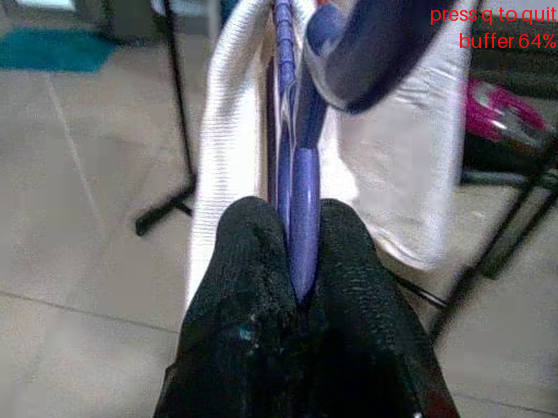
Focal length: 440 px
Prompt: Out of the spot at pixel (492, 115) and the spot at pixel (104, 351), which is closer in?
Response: the spot at pixel (104, 351)

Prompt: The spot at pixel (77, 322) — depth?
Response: approximately 0.900 metres

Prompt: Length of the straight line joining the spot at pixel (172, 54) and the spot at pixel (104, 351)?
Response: approximately 0.611 metres

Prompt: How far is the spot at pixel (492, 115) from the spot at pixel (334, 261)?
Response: approximately 1.201 metres

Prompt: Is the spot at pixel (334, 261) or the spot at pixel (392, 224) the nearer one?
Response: the spot at pixel (334, 261)

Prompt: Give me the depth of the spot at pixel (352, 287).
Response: approximately 0.066 metres

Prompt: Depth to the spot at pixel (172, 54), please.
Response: approximately 0.859 metres

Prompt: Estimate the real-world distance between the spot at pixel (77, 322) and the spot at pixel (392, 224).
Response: approximately 0.701 metres

